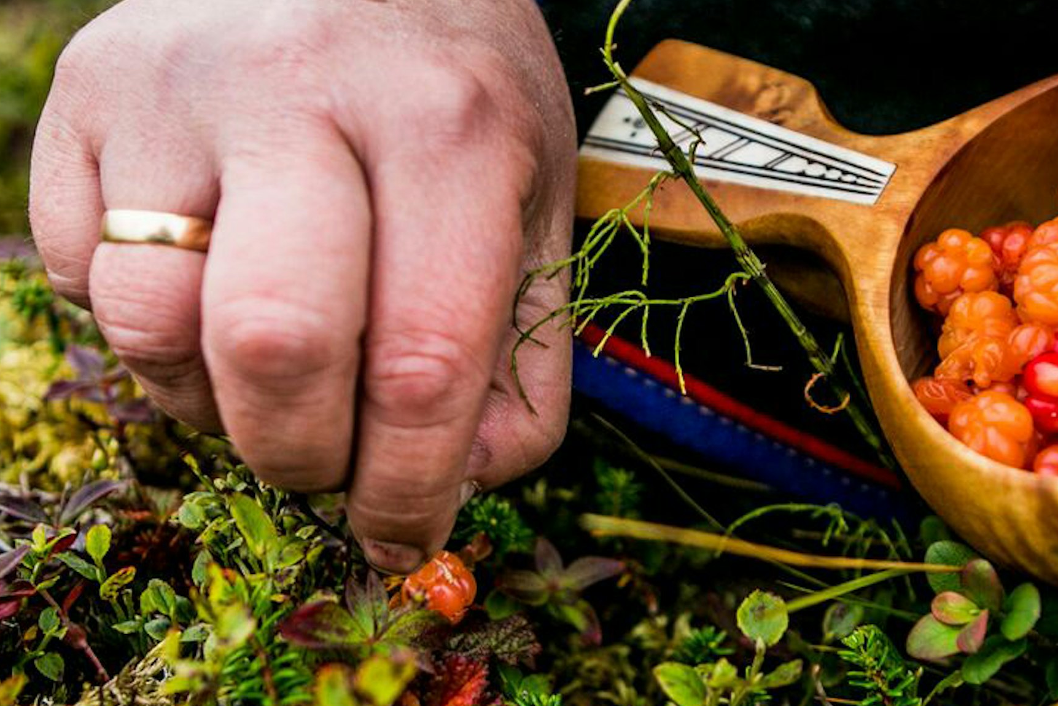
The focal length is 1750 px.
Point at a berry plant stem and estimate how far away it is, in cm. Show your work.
Pixel: (737, 243)
Endpoints: (605, 25), (883, 454)
Apparent size = √((883 − 605)² + (454 − 25)²) = 511 px
Actual size ≈ 9.5 cm
Depth = focal length × actual size / apparent size = 1750 × 9.5 / 511 = 32.5 cm
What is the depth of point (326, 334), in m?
0.276
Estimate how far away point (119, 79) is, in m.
0.310
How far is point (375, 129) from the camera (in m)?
0.295
